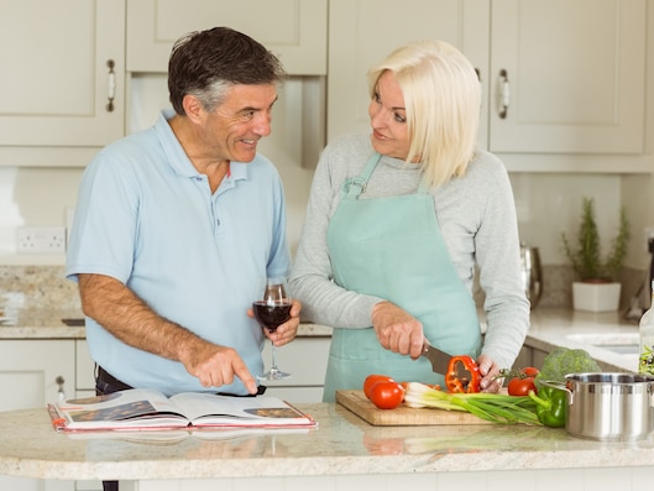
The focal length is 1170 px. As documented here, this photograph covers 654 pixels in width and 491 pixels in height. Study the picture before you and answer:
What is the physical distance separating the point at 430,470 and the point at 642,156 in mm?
2484

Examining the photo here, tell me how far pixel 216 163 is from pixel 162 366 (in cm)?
44

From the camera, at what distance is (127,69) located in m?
3.72

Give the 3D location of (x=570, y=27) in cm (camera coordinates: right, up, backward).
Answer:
(81, 73, -392)

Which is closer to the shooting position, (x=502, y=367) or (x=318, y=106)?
(x=502, y=367)

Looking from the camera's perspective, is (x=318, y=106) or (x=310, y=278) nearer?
(x=310, y=278)

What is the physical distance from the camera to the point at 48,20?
3.69m

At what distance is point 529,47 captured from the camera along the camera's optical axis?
391 cm

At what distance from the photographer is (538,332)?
362cm

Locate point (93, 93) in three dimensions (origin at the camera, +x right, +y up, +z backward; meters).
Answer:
(-0.74, 0.48, -3.72)

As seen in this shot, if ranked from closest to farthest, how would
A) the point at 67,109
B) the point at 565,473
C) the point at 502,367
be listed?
the point at 565,473, the point at 502,367, the point at 67,109

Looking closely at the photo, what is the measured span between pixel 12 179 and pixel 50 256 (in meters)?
0.29

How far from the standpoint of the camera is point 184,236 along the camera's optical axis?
2.39 m

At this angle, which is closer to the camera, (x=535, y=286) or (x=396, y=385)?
(x=396, y=385)

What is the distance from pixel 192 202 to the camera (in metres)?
2.42

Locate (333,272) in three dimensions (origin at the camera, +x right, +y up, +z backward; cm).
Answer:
(1, -6, -259)

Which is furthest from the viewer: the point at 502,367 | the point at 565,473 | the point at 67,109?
the point at 67,109

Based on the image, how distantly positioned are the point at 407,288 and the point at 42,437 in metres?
0.92

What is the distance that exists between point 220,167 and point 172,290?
11.4 inches

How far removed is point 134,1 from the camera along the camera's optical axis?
12.2 feet

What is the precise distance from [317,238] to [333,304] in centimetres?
17

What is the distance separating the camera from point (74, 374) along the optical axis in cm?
354

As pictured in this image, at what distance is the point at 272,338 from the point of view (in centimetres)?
231
